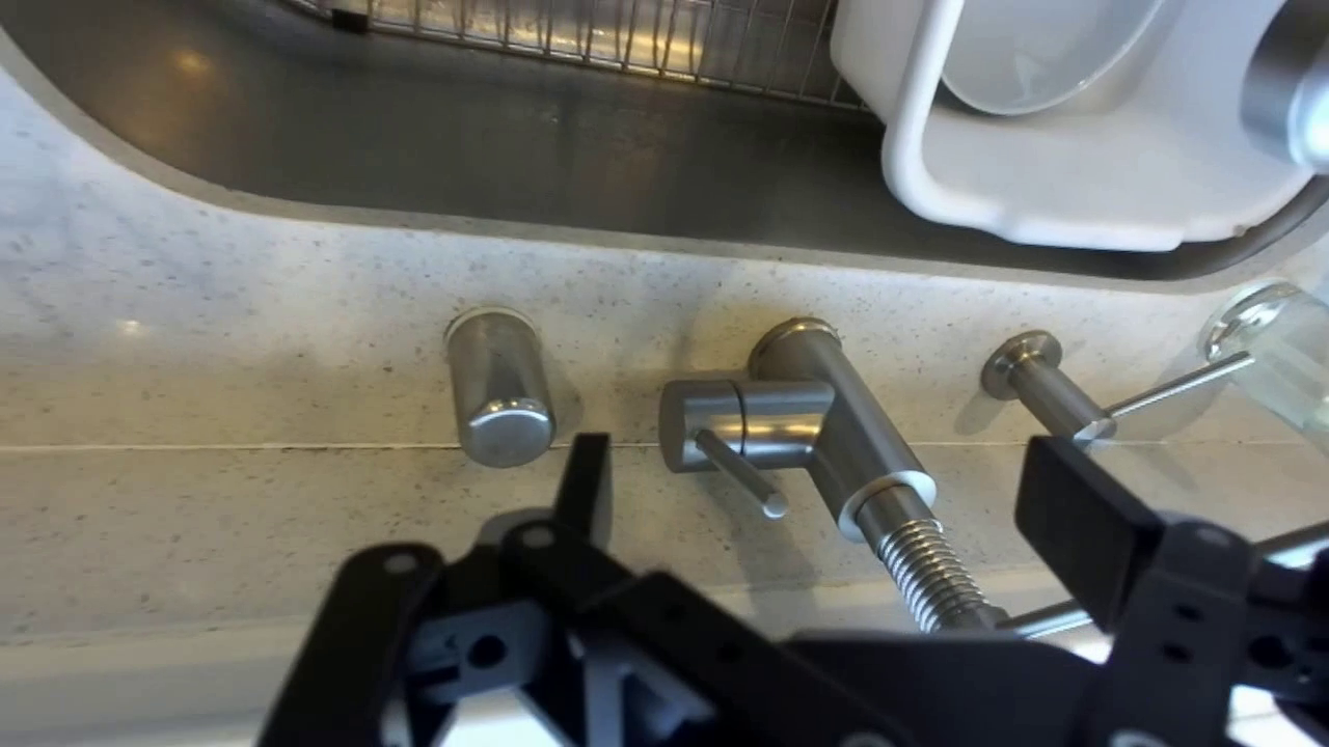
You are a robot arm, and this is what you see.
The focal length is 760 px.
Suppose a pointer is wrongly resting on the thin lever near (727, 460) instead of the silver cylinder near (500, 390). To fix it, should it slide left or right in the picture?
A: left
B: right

A

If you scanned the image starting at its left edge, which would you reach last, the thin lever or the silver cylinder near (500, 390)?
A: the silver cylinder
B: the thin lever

B

